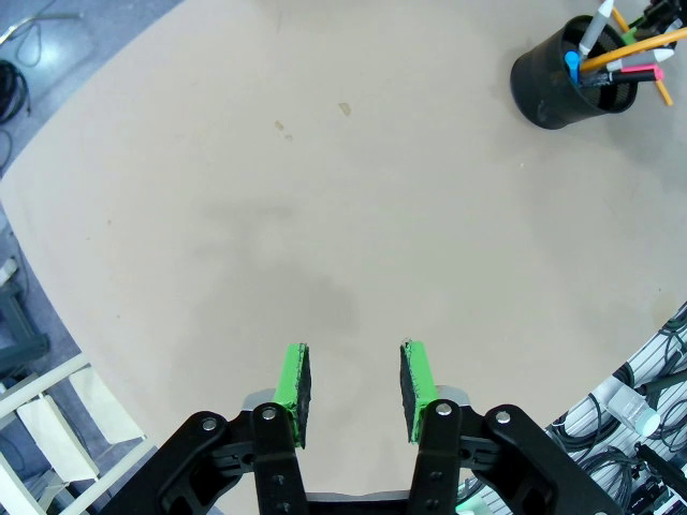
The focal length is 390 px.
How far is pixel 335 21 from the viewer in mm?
306

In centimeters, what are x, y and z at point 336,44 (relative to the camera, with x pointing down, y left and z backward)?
(-19.5, 0.6, -31.0)

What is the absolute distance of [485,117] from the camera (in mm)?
323

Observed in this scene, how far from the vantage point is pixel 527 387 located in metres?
0.370

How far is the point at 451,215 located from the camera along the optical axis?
33.8 centimetres

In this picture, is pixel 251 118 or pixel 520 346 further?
pixel 520 346

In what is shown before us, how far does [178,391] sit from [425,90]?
1.237ft

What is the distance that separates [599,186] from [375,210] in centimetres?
23.9

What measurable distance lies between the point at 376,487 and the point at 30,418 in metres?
1.128

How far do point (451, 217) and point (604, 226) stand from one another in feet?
0.581

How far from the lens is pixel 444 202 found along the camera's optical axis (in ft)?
1.102

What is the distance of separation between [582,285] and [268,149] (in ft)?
1.108

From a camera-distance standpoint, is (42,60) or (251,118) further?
(42,60)

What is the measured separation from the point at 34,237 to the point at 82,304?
9.5cm

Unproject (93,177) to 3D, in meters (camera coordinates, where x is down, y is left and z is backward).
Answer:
(-0.084, 0.245, -0.323)

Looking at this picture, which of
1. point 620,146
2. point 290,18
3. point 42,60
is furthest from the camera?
point 42,60

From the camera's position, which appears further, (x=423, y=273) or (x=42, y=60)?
(x=42, y=60)

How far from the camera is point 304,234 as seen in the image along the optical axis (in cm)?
33.8

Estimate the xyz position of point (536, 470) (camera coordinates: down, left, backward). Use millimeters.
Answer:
(53, -50, -82)

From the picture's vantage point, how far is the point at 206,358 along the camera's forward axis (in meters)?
0.356

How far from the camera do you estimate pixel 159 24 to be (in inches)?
11.76

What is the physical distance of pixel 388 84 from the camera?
1.041 ft

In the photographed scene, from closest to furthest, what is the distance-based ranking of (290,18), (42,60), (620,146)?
(290,18) < (620,146) < (42,60)
